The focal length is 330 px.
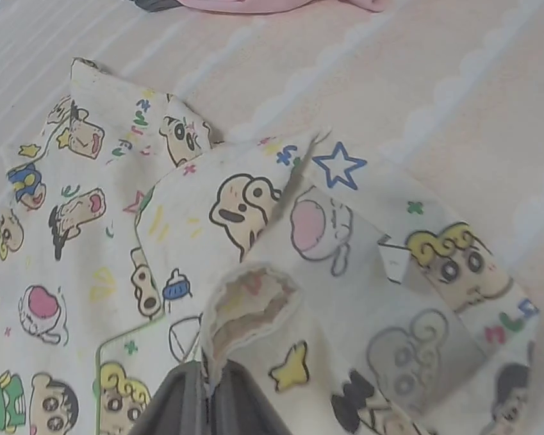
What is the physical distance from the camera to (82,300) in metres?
0.19

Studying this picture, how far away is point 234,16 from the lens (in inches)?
10.18

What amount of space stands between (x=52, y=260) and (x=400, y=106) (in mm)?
258

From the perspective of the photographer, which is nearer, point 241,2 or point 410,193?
point 410,193

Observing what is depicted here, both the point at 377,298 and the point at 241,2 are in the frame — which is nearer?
the point at 377,298

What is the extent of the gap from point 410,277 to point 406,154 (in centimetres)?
6.8

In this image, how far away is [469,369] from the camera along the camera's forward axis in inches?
5.07

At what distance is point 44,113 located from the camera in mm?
294

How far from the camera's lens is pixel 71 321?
0.18 metres

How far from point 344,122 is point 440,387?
5.77 inches

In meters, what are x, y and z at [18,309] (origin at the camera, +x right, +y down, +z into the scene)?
(-0.189, 0.075, 0.203)

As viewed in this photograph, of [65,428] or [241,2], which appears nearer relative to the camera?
[65,428]

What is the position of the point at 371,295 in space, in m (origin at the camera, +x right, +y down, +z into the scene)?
(0.047, 0.036, 0.155)

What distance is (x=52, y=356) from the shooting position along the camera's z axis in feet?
0.59

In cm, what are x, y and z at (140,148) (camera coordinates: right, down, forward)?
(-8.9, -4.7, 21.1)

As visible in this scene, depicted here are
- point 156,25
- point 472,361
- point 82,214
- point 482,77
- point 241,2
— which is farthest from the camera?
point 156,25

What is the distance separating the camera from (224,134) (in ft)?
0.70

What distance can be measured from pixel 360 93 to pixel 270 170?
8.5cm

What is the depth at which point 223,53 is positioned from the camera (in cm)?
24.5

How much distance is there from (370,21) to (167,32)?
186mm

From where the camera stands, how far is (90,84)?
21.8 centimetres

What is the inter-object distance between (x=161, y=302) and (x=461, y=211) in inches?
6.55

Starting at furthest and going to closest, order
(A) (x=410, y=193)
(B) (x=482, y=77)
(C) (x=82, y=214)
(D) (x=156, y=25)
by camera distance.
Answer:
(D) (x=156, y=25) → (C) (x=82, y=214) → (B) (x=482, y=77) → (A) (x=410, y=193)
